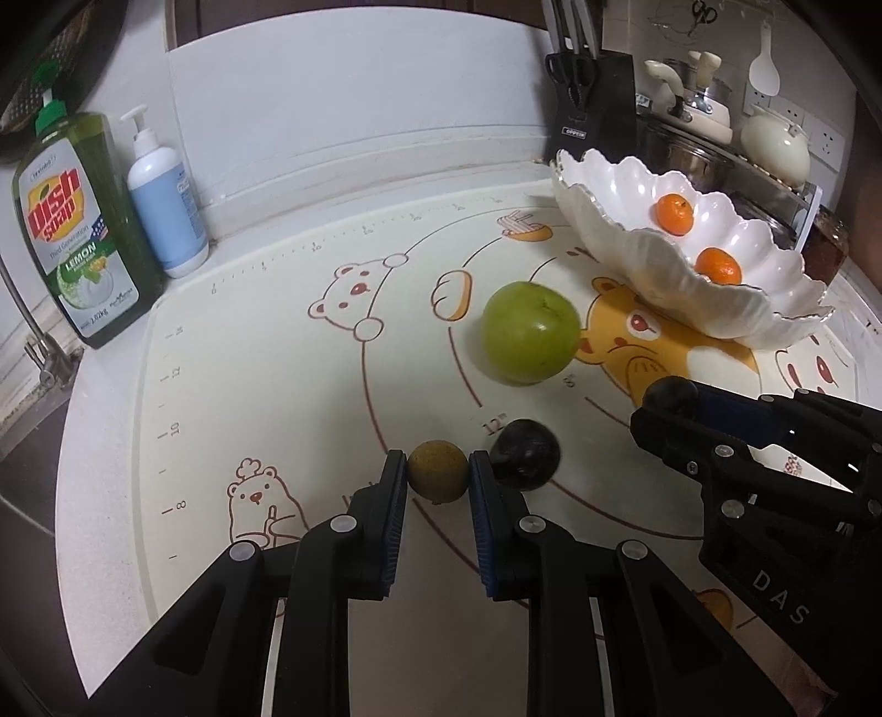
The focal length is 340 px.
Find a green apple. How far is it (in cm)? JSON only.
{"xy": [531, 340], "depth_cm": 14.0}
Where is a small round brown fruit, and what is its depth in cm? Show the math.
Position in the image: (437, 470)
Endpoints: (437, 439), (437, 504)
Size in the image = 504 - 439 = 65 px
True size ~ 2.3 cm
Depth = focal length * true size / size in the image = 340 * 2.3 / 65 = 12.0 cm
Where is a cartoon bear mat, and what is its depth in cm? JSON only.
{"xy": [309, 386], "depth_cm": 17.1}
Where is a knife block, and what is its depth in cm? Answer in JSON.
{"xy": [596, 111], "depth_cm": 33.6}
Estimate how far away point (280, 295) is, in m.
0.226
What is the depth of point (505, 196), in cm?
34.2
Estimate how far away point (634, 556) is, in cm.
6.1
